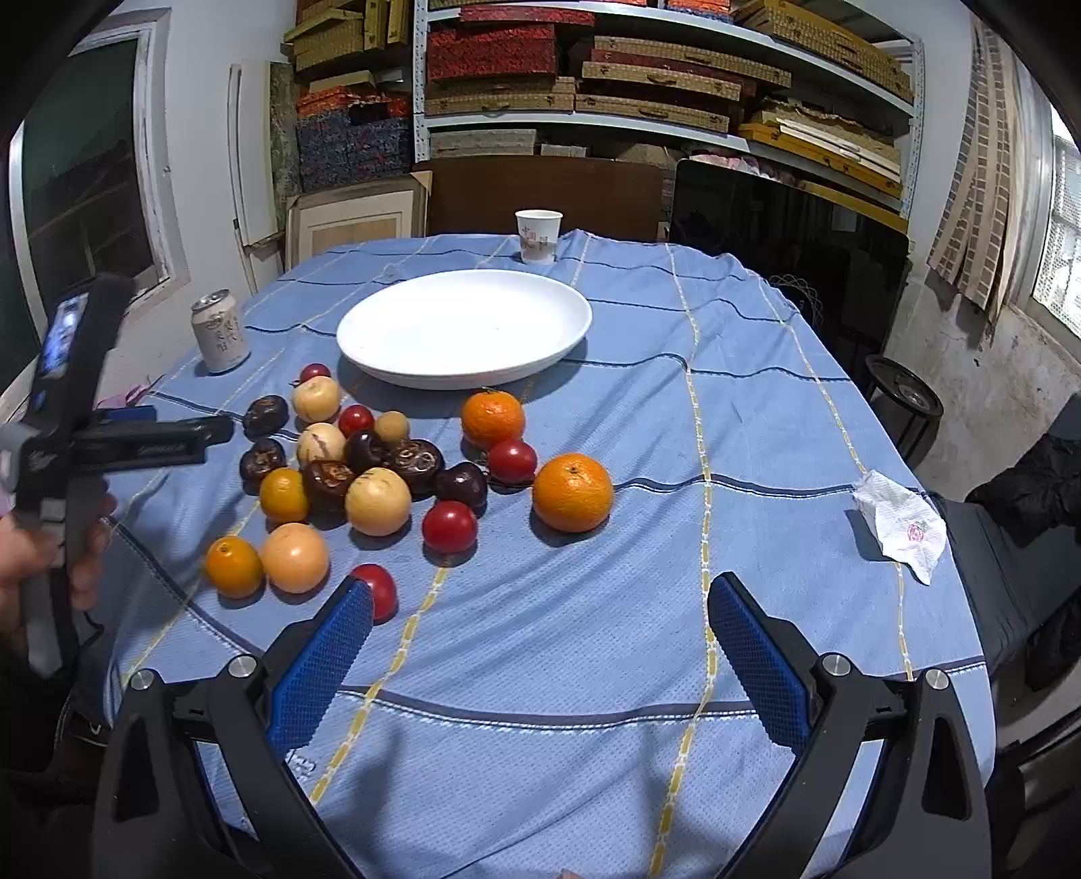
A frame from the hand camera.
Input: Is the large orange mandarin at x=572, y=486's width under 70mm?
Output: yes
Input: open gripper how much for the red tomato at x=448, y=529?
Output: I'd say 31mm.
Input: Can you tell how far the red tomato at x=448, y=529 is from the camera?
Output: 219mm from the camera.
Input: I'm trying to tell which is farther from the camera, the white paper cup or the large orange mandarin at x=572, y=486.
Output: The white paper cup is farther.
